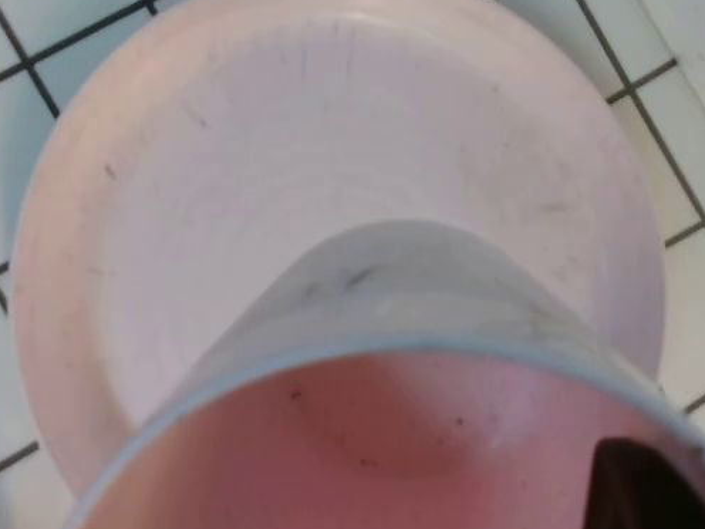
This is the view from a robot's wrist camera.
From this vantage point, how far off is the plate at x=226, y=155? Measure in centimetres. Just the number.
28.9
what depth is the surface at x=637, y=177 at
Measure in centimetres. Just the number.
30.8
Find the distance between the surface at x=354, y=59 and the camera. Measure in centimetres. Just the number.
29.6
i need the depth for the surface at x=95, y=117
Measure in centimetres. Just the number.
27.5
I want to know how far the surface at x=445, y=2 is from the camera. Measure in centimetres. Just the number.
29.4
